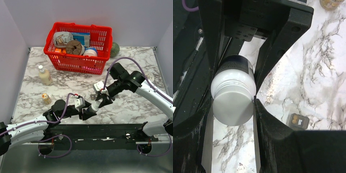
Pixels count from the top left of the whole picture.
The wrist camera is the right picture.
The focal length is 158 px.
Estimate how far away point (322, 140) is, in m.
0.033
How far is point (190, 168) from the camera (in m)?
0.067
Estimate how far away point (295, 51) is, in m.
0.394
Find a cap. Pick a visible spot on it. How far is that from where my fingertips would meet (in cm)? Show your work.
Where the fingertips would meet: pixel (234, 103), depth: about 14.9 cm
Cap: pixel (232, 107), depth: about 14.3 cm
Ahead = object depth - fingertip depth = 14.3 - 14.9 = -0.6 cm
Right of the fingertips: about -0.2 cm
Down from the fingertips: about 0.3 cm
Straight-line distance = sqrt(ahead^2 + right^2 + down^2) = sqrt((-0.6)^2 + (-0.2)^2 + 0.3^2) = 0.7 cm
